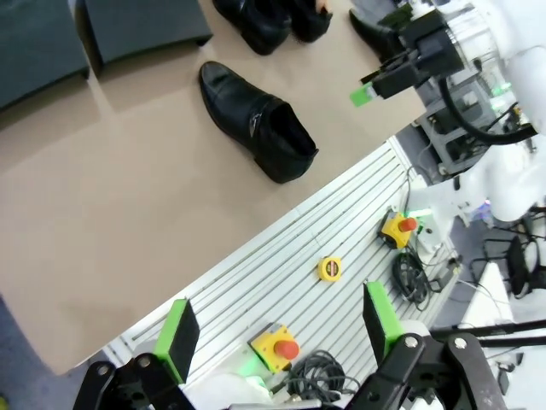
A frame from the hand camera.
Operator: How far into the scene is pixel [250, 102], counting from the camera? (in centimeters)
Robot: 50.9 cm.
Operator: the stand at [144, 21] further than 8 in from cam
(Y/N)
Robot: Y
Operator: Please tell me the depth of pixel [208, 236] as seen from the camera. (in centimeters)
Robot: It's 48.6 cm away.
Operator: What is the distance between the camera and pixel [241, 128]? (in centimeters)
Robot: Close to 51.4 cm.
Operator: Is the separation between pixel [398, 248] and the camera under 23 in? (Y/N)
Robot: N
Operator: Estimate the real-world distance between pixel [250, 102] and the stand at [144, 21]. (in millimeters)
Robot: roughly 243 mm
